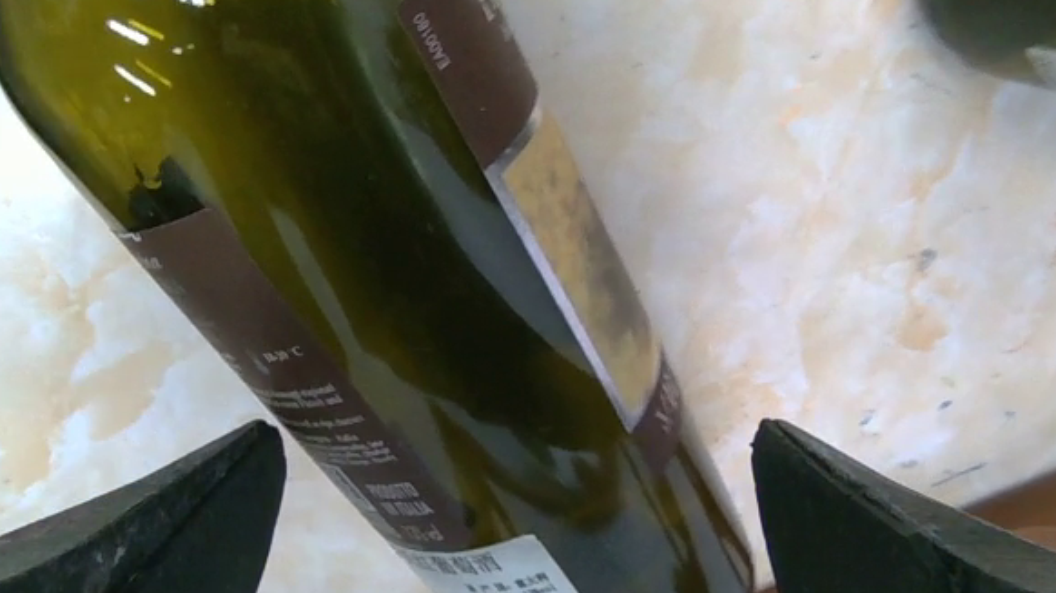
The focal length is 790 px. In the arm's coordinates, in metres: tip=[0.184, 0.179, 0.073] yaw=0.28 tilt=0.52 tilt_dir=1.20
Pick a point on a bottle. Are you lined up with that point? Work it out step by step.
Bottle: pixel (253, 51)
Going straight down, the gripper lands at: (518, 438)
Error right in the image ~ -0.038 m
Error up in the image ~ 0.072 m
Image right, in the arm's axes = (cos(yaw), sin(yaw)) = (cos(0.28), sin(0.28)) = (0.961, 0.276)
Image up, in the arm's axes = (-sin(yaw), cos(yaw)) = (-0.276, 0.961)
Move = error right * image right + error up * image up = -0.038 * (0.961, 0.276) + 0.072 * (-0.276, 0.961) = (-0.056, 0.059) m
Target = tip + move = (0.184, 0.179) + (-0.056, 0.059) = (0.128, 0.238) m
Length of the move = sqrt((-0.056)**2 + 0.059**2) = 0.081 m
Lined up (within 0.02 m)? 0.081 >= 0.02, so no
